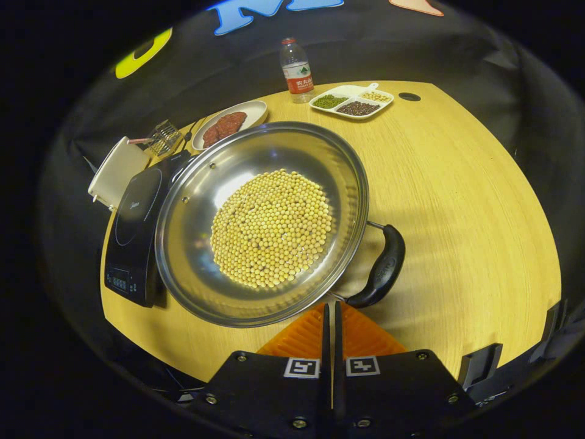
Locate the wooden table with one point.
(473,213)
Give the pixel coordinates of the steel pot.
(263,225)
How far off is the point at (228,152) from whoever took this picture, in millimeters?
roughly 273mm
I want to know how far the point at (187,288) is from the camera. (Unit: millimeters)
roughly 189mm
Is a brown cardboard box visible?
no
